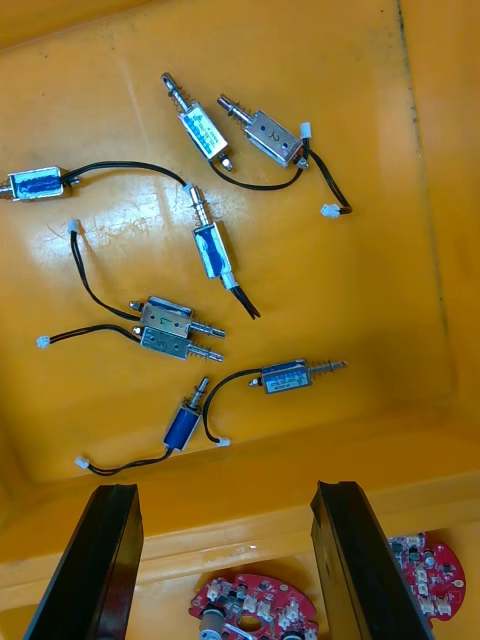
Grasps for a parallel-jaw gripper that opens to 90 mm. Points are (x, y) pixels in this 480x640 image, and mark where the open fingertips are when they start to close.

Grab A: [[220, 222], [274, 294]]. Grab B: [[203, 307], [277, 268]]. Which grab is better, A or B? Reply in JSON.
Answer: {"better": "B", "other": "slips"}

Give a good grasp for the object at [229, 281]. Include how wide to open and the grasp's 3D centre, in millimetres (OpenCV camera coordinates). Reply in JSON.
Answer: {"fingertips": [[220, 302], [261, 277]], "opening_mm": 28, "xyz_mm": [6, -12, 228]}

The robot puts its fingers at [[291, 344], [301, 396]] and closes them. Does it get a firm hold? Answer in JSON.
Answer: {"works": true}

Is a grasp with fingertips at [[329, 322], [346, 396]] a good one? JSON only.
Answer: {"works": false, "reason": "slips"}

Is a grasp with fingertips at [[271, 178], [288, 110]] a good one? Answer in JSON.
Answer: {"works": true}

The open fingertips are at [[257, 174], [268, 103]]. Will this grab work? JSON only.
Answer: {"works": true}

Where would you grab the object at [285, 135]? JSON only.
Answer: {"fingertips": [[260, 182], [284, 102]]}

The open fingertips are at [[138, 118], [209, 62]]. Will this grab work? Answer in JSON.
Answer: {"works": true}

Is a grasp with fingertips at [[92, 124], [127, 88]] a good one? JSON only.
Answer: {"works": false, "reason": "misses"}

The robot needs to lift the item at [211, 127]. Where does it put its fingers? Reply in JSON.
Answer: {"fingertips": [[175, 138], [212, 104]]}

